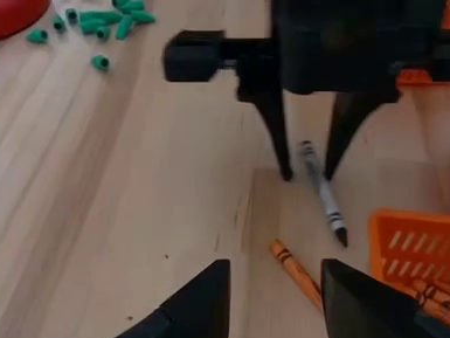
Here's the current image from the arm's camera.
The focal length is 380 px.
Which way, right or left, should you tell someone standing in front of the camera and facing it to turn so the grey crayon at column 309, row 153 is straight ahead?

left

With the camera turned upside down around its lens axis, which side of the orange crayon at column 426, row 288 would the grey crayon at column 309, row 153 be on, right or left?

right

Is nudging the orange crayon at column 426, row 288 to the right in the camera frame the way to close the gap between it and the gripper?

no

